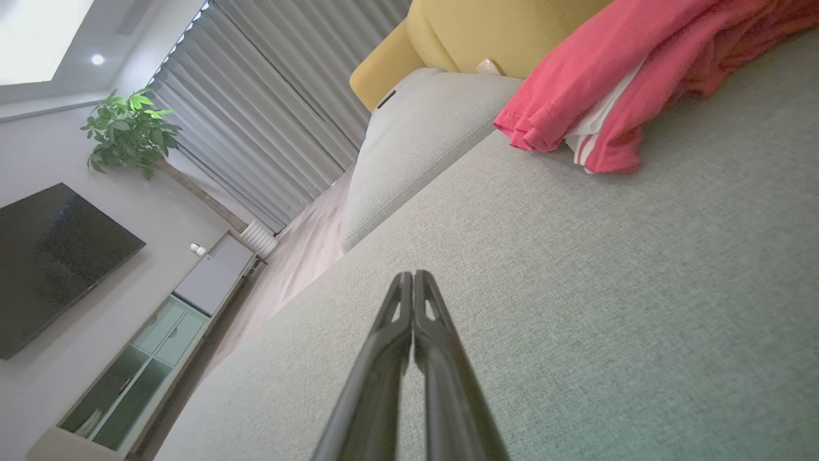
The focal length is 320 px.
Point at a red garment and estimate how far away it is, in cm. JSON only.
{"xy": [698, 37], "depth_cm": 17.2}
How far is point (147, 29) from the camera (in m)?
3.027
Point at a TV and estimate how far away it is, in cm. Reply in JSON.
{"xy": [66, 245], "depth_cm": 204.9}
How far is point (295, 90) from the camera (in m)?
3.406
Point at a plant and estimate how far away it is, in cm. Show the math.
Location: (129, 129)
Edges: (100, 172), (150, 109)
Apparent size = √((150 − 100)² + (172 − 109)²) = 80 px
Real size ≈ 71.5 cm
Depth = focal length × real size ÷ apparent size = 320 × 71.5 ÷ 80 = 286.0 cm
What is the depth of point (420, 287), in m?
0.093
